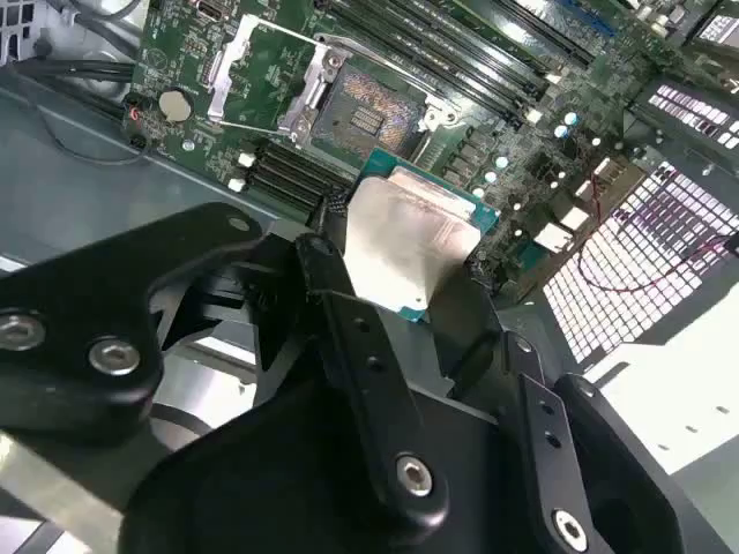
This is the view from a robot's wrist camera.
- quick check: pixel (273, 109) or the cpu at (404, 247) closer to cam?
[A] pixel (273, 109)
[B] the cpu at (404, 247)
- [B]
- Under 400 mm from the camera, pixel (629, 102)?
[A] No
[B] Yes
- [B]
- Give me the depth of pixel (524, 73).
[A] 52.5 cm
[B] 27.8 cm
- [B]
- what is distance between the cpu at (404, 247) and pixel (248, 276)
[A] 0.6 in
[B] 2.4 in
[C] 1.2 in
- [B]
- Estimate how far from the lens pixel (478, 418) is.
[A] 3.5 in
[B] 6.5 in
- [A]
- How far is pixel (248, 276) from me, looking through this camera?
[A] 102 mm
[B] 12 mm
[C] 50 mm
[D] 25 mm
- [A]
